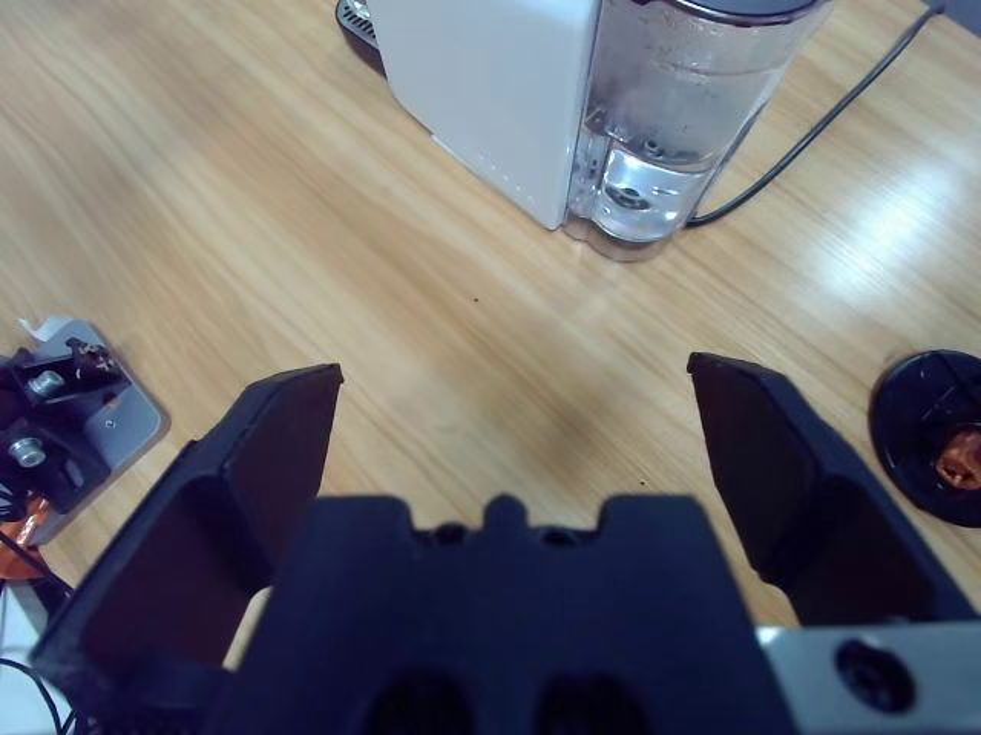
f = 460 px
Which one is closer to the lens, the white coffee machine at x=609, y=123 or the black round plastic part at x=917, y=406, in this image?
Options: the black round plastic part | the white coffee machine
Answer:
the white coffee machine
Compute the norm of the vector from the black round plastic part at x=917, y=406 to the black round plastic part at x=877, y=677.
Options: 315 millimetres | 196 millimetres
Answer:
315 millimetres
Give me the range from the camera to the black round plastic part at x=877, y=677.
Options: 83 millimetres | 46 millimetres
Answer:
46 millimetres
